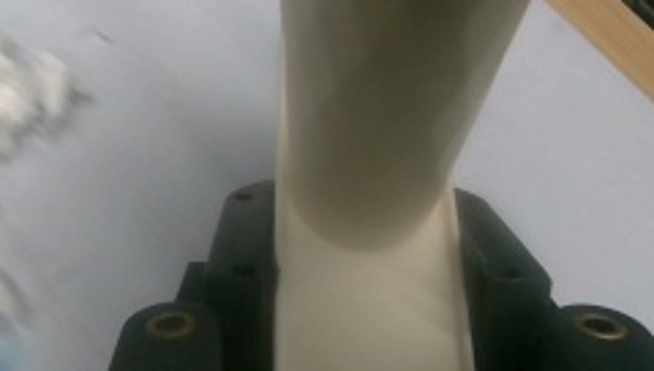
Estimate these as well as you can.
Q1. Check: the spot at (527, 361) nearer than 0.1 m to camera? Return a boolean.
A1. true

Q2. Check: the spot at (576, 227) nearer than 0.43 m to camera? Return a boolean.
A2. true

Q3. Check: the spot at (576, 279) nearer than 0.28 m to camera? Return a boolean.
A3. true

